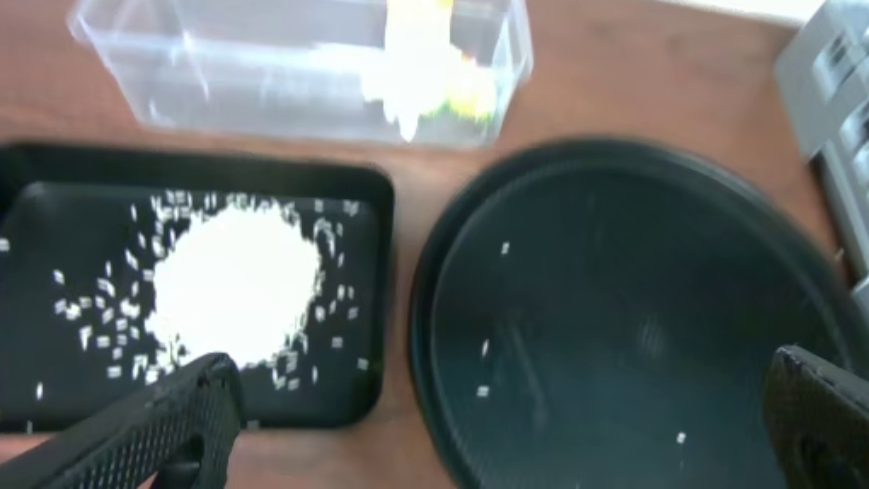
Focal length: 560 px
Centering the tool tip on the shallow black tray at (46, 198) calls for a sideways translation of 12.7 inches left.
The forward distance from the fingertips along the tool axis to the shallow black tray at (46, 198) is 10.6 inches.
